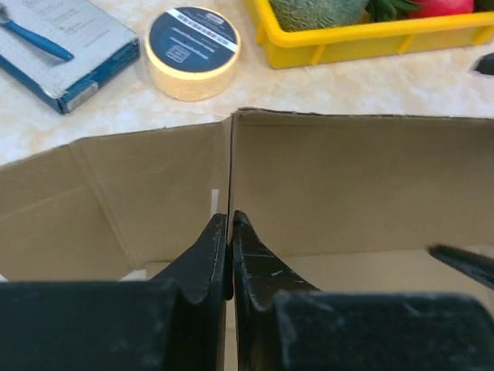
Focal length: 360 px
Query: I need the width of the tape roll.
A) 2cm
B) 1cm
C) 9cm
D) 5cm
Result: C)
